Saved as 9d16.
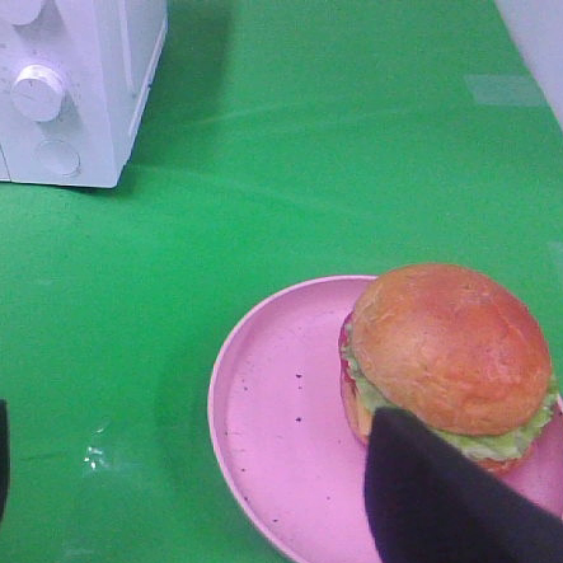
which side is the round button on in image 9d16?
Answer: Left
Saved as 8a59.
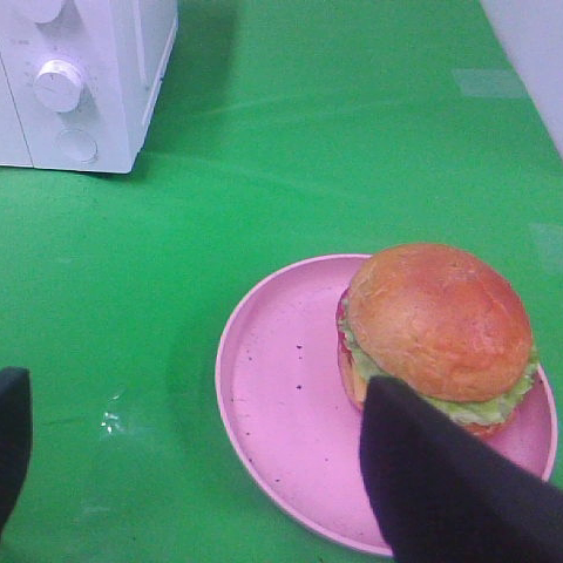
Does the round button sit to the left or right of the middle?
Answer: Left
